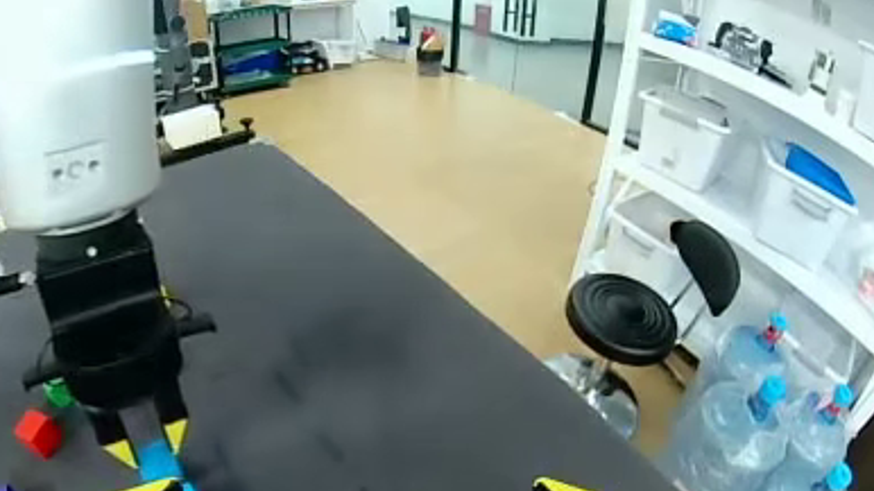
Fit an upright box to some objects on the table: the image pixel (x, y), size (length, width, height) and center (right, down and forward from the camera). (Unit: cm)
1. red cube: [37, 431]; [4.5, 2.9, 3.0]; [-34.9, 16.0, 29.0] cm

